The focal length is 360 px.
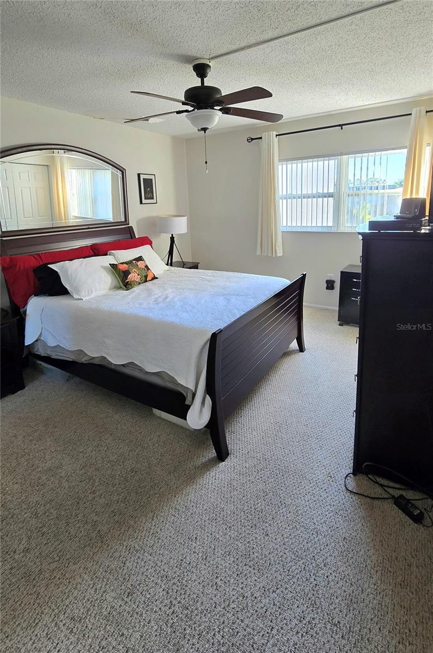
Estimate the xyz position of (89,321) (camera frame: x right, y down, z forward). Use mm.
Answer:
(-961, -39, 2686)

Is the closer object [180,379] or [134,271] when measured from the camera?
[180,379]

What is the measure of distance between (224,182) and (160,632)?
16.5ft

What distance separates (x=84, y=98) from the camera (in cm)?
323

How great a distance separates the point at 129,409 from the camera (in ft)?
8.93

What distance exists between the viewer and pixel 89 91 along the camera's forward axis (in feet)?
9.95

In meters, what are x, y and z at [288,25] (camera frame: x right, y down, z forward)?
(0.41, -1.71, 2.02)

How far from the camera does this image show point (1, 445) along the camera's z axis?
7.77 feet

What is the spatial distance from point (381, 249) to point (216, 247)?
401 cm

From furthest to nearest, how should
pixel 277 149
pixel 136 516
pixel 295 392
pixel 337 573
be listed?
pixel 277 149
pixel 295 392
pixel 136 516
pixel 337 573

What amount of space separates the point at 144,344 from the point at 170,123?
10.4ft

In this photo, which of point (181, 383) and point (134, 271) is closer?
point (181, 383)

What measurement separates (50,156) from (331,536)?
390cm

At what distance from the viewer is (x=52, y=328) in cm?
293

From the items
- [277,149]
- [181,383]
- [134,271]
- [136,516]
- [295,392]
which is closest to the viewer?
[136,516]

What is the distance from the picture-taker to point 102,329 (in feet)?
8.55

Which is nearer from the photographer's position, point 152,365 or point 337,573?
point 337,573

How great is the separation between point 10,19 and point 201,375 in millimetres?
2139

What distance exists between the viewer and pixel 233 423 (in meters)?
2.51

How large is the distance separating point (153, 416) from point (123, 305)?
868mm

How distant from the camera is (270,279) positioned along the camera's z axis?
337 cm

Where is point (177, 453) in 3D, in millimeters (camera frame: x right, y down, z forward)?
(-245, 792, 2229)

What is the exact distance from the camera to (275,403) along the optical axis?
8.98 ft
